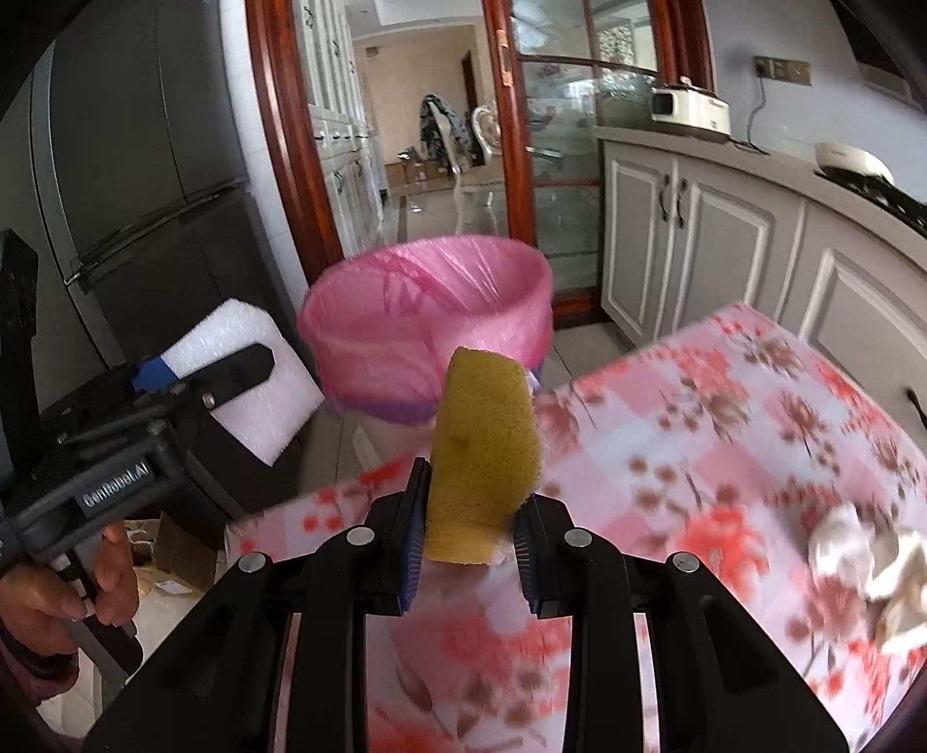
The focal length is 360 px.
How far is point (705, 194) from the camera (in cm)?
57.4
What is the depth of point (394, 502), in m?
0.093
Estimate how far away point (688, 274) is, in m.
0.737
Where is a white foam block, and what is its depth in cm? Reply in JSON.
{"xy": [265, 416], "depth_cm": 14.5}
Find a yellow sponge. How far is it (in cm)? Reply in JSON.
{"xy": [487, 445], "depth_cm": 9.5}
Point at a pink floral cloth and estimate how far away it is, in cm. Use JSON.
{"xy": [719, 440], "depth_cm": 22.3}
